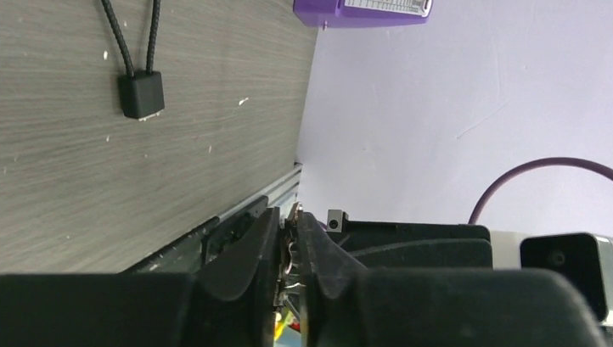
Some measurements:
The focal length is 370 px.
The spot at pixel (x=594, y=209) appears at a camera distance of 704 mm.
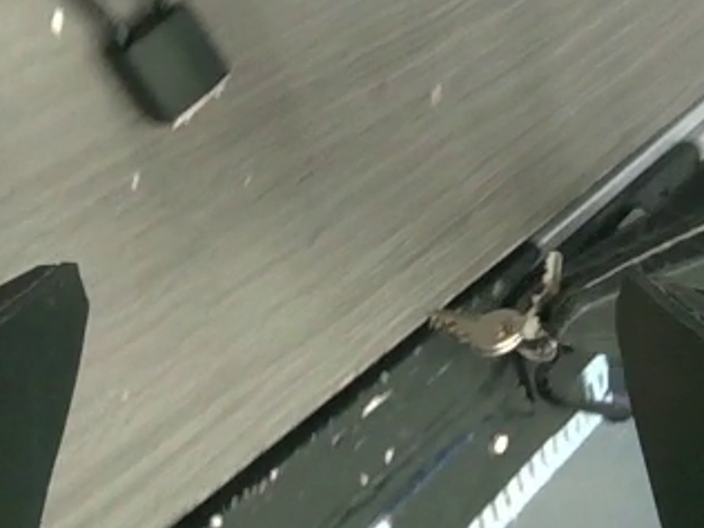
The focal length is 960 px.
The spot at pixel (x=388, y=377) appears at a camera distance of 450 mm.
